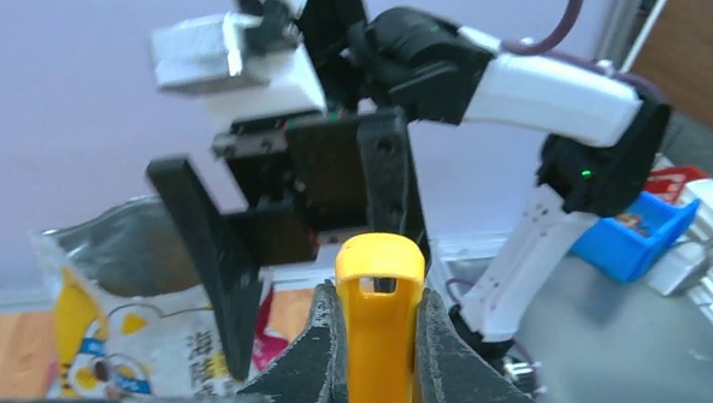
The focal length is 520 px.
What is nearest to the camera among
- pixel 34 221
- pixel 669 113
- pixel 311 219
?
pixel 311 219

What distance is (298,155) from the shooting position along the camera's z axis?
26.9 cm

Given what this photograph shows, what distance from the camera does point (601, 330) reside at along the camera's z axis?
31.74 inches

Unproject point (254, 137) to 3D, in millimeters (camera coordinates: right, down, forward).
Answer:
(-51, -32, 272)

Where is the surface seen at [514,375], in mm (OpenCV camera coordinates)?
(227, 250, 718)

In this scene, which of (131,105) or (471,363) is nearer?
(471,363)

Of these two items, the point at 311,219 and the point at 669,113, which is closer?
the point at 311,219

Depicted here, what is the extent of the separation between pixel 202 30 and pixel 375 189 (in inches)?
4.04

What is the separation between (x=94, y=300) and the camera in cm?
44.6

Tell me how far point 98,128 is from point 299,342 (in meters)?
0.731

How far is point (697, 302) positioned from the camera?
0.864 m

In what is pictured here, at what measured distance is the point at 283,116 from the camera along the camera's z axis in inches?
10.63

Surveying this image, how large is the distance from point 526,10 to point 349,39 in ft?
1.641

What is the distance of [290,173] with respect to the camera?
293mm

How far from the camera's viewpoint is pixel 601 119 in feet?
1.412

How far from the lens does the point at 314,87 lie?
265mm

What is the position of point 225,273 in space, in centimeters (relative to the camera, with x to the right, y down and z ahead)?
(-6.9, 3.9, 28.0)

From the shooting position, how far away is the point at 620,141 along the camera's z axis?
450 mm

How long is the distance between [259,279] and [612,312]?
726mm

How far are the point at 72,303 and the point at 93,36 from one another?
345mm

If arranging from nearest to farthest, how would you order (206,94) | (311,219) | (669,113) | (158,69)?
(158,69), (206,94), (311,219), (669,113)

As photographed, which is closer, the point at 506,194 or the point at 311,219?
the point at 311,219

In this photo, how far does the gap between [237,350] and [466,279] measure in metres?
0.669
